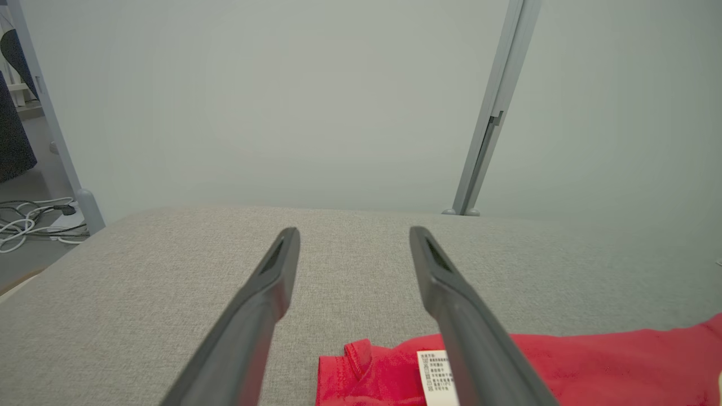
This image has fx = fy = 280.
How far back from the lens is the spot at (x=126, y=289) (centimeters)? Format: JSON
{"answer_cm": 25.3}
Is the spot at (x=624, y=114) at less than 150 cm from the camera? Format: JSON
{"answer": true}
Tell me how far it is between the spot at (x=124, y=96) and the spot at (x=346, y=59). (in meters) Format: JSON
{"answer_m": 0.495}
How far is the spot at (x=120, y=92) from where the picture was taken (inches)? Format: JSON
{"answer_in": 22.7}
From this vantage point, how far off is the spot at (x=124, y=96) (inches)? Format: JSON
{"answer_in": 22.9}
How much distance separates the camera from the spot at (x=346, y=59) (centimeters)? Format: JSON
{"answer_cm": 58.1}
